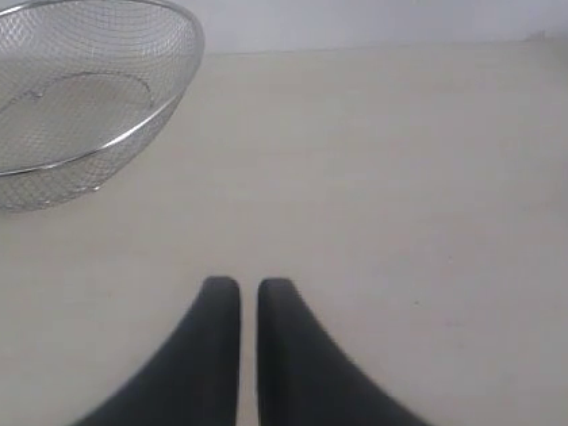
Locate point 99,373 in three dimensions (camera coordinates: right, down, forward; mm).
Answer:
(-95, 82, 345)

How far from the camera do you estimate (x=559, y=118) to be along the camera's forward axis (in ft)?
1.864

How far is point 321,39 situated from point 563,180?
0.284 m

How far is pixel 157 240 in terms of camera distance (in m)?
0.431

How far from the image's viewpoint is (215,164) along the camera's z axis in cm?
50.2

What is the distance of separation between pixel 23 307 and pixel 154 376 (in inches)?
12.72

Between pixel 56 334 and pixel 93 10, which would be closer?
pixel 56 334

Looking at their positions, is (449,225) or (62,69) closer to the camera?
(449,225)

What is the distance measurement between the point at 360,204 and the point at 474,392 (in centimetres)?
16.0

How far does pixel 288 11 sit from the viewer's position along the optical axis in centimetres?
64.2

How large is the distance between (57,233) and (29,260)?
2.8 centimetres

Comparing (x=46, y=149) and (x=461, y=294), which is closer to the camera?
(x=461, y=294)

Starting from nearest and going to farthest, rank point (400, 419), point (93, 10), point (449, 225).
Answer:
point (400, 419), point (449, 225), point (93, 10)

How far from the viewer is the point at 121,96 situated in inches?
22.81

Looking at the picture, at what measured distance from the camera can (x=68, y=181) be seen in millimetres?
432

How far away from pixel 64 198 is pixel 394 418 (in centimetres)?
41.1

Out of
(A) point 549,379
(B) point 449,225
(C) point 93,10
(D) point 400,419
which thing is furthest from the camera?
(C) point 93,10

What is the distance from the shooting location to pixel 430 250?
42.7 centimetres

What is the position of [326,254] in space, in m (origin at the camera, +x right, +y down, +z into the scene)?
(0.027, 0.026, 0.422)

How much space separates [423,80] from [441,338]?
322 mm

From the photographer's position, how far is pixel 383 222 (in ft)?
1.474

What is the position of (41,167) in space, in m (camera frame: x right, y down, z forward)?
(-0.147, -0.028, 0.398)

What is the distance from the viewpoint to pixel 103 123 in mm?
542
